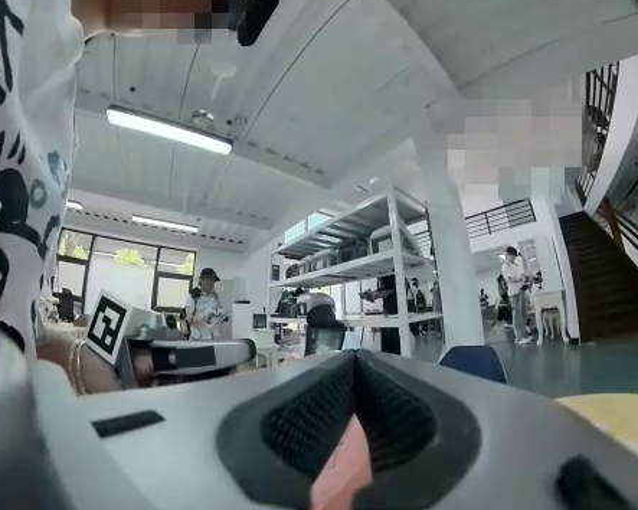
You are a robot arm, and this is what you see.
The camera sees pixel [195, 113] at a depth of 1.47 m.
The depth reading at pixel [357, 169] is 2.44 m.
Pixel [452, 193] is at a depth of 1.48 m.
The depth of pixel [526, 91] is 0.97 m.
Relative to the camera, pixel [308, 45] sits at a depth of 1.25 m.
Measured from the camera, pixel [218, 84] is 1.34 m away.
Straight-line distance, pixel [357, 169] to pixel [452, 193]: 1.26 m.
